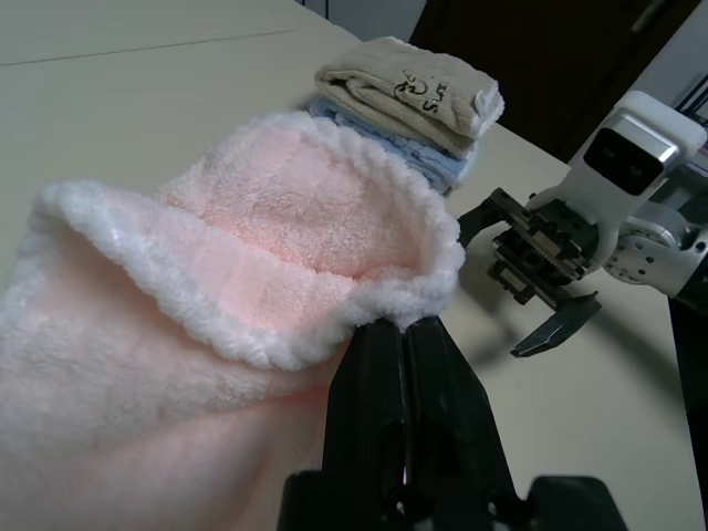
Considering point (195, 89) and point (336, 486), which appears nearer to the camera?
point (336, 486)

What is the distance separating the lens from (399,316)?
102 mm

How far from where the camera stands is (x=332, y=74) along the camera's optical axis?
0.42m

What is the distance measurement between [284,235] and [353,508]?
96 millimetres

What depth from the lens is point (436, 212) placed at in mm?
128

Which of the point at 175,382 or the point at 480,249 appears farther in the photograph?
the point at 480,249

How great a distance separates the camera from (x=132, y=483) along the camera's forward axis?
0.12 metres

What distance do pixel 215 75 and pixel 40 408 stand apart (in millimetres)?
402

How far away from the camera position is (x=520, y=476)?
0.828 feet

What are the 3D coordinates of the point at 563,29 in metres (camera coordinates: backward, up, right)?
(-1.353, 0.757, 0.650)

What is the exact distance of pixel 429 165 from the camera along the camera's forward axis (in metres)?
0.43

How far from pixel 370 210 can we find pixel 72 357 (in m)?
0.09

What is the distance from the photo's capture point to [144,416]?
118mm

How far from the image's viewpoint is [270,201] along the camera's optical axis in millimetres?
139

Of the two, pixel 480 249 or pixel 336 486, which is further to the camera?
pixel 480 249

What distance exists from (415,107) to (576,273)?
225mm

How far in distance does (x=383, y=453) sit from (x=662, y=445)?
341mm

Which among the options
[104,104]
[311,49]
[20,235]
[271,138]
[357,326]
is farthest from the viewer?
[311,49]

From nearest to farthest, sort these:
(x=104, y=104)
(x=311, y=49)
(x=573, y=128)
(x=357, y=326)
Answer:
1. (x=357, y=326)
2. (x=104, y=104)
3. (x=311, y=49)
4. (x=573, y=128)

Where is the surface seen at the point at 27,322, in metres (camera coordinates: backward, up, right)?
(-0.116, -0.014, -0.087)

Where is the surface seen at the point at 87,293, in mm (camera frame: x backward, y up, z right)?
(-122, -6, -75)

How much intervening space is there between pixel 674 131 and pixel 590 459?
203 millimetres

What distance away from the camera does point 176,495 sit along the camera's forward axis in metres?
0.12
